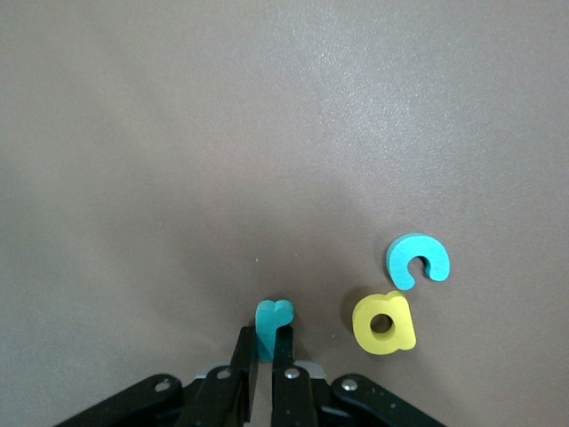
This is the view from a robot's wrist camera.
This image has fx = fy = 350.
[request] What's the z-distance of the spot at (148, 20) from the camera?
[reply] roughly 0.146 metres
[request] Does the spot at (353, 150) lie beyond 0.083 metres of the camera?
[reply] yes
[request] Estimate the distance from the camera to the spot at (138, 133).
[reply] roughly 0.152 metres
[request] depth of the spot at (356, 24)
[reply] roughly 0.140 metres
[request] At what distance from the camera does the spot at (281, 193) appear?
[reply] roughly 0.149 metres
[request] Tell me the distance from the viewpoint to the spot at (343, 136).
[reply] roughly 0.145 metres
